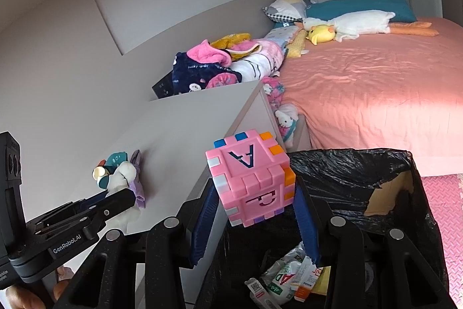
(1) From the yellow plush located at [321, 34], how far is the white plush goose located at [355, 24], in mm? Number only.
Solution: 278
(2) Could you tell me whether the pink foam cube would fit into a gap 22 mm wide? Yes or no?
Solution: No
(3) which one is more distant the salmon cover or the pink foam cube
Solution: salmon cover
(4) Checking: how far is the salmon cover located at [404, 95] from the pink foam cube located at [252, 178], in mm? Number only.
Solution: 854
